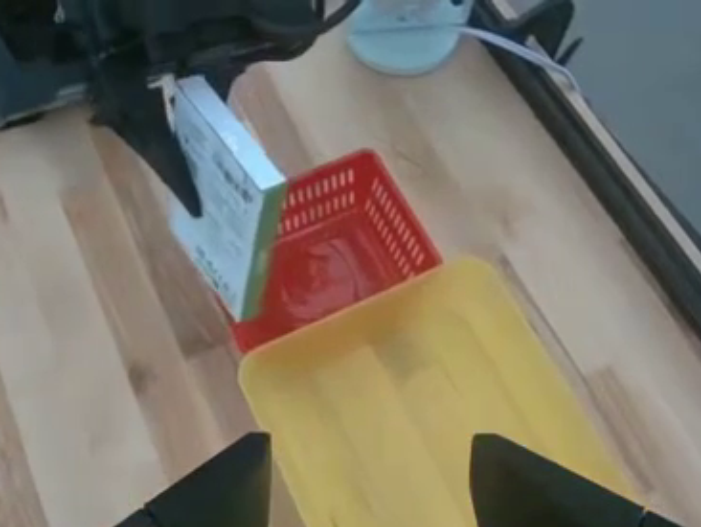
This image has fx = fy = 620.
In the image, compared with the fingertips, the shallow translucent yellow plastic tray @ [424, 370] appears higher.
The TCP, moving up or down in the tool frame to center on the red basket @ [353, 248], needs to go 44 millimetres down.
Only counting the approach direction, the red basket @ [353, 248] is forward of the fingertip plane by 399 millimetres.
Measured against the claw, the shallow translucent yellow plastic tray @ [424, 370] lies right.
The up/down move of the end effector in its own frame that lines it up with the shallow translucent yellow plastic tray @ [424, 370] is 121 millimetres down.
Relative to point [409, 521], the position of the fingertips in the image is higher.
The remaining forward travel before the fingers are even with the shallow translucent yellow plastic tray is 331 millimetres.
